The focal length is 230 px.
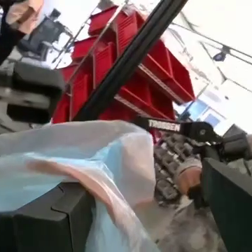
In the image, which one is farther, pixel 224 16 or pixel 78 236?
pixel 224 16

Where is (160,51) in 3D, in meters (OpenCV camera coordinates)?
(0.337, -0.719, 2.176)

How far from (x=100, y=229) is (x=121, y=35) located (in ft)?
6.226

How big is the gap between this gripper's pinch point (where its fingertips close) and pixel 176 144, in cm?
52.6

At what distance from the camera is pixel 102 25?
2.079 metres

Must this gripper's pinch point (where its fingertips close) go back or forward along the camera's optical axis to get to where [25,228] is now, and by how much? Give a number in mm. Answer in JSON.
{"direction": "back", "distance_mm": 69}

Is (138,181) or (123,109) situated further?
(123,109)

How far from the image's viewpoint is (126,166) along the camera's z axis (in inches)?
3.97

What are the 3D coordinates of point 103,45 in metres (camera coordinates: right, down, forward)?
(-0.188, -0.699, 1.973)

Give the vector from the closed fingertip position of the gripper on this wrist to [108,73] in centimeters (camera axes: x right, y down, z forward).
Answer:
(-4.9, -12.3, 34.4)

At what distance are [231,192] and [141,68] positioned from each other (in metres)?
2.051

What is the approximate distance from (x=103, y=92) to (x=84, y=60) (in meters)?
1.744

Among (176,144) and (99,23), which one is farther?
(99,23)

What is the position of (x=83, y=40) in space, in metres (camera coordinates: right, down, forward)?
(-0.401, -0.818, 2.185)

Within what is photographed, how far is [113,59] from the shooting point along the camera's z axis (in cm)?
178.9

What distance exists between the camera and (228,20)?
367.0 cm

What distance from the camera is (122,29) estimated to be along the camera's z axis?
1.844 meters

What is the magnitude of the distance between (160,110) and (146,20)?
1970 mm

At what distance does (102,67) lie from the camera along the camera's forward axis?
72.32 inches

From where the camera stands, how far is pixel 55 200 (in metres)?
0.063

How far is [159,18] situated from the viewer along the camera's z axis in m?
0.422

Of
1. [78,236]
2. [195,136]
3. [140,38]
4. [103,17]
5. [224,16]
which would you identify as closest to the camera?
[78,236]

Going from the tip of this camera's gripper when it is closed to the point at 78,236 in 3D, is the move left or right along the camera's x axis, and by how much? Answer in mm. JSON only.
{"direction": "left", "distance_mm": 30}

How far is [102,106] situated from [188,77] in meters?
2.240

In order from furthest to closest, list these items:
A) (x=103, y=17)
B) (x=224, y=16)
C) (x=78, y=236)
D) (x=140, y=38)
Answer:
(x=224, y=16) > (x=103, y=17) > (x=140, y=38) > (x=78, y=236)

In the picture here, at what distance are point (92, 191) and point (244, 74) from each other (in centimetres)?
433.1

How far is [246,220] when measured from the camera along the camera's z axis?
6.8cm
